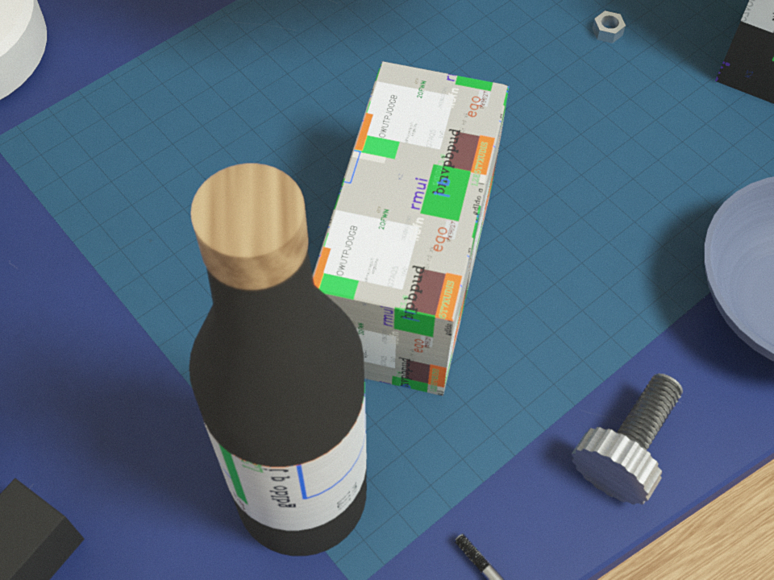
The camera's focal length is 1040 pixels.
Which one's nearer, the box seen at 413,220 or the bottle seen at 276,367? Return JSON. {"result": "bottle"}
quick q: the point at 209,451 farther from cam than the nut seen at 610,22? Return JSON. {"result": false}
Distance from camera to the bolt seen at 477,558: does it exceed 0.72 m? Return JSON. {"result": false}
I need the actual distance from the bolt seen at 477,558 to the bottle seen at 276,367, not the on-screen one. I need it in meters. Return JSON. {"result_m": 0.181}
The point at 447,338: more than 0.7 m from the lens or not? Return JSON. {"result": false}
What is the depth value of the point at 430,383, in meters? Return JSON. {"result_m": 0.490}
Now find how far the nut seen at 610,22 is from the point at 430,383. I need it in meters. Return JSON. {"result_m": 0.265}
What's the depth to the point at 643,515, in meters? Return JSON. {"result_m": 0.472}
